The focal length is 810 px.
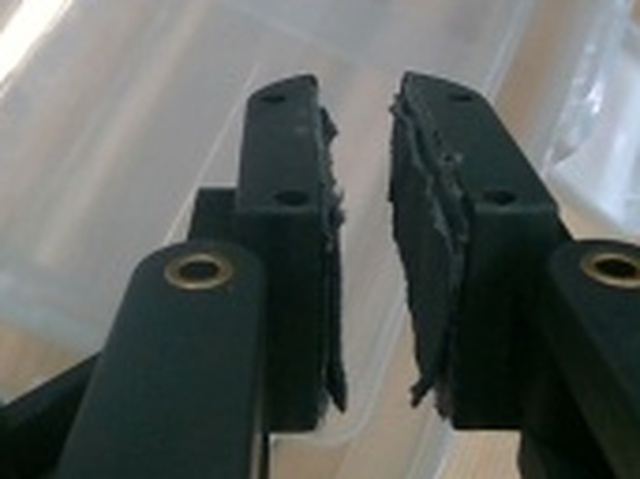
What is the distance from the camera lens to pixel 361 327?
0.299m

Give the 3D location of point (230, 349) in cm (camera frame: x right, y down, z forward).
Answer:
(-0.7, 0.9, 6.8)

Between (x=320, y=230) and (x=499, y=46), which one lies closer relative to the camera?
(x=320, y=230)

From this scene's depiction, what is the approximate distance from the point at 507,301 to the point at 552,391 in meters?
0.010

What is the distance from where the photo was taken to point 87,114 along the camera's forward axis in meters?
0.301

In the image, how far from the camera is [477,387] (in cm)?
8.8

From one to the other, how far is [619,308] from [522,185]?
0.020 meters

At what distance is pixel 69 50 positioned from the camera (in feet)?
1.003

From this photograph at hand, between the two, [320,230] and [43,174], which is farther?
[43,174]

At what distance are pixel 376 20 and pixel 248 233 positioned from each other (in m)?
0.272

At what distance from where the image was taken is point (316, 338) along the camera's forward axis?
85mm

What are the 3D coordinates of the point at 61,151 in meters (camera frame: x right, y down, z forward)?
(-0.096, -0.033, 0.296)

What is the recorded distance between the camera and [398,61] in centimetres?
33.4

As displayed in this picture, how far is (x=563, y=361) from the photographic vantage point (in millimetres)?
73

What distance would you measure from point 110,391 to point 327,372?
0.104ft

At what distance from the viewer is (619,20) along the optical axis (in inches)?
9.63

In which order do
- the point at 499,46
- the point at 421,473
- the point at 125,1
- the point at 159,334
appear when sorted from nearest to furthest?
1. the point at 159,334
2. the point at 421,473
3. the point at 125,1
4. the point at 499,46

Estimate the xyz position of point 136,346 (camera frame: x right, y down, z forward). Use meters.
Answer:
(-0.015, 0.009, 0.068)

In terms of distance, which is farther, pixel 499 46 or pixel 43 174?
pixel 499 46

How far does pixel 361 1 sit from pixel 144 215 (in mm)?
130

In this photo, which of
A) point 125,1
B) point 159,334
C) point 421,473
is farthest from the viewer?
point 125,1

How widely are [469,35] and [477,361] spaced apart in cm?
28.3

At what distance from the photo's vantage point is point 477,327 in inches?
3.36
